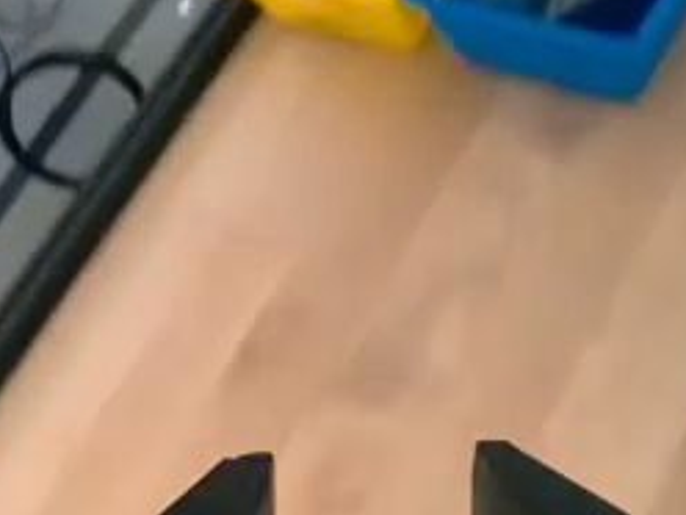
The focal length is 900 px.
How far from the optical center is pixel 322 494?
364 mm

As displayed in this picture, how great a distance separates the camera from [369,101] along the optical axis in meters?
0.458

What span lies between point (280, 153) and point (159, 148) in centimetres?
7.3

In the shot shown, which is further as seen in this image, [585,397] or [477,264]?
[477,264]

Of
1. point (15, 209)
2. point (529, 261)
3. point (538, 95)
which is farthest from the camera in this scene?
point (15, 209)

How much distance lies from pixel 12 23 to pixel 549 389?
1977 millimetres

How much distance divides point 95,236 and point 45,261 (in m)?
0.029

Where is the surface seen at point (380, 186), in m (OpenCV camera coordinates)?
(0.017, -0.033, 0.431)

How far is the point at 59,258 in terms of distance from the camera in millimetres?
457

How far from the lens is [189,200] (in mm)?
466

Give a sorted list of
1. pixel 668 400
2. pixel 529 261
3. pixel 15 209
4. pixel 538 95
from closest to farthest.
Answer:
1. pixel 668 400
2. pixel 529 261
3. pixel 538 95
4. pixel 15 209

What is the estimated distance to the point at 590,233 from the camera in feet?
1.255

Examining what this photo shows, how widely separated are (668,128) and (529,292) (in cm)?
9.3

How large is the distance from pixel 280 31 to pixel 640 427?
0.289 meters

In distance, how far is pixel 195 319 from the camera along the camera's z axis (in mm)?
428

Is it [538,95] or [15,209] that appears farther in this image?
[15,209]

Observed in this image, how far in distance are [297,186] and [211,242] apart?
0.167 feet

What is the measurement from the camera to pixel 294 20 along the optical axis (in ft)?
1.606

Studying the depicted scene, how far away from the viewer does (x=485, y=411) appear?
359 millimetres

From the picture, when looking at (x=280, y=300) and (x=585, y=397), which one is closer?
(x=585, y=397)

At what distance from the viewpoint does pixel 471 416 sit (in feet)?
1.181

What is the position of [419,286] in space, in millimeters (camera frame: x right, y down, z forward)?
(33, 13, 398)

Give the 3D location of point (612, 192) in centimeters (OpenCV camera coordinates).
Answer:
(11.3, -2.7, 38.9)
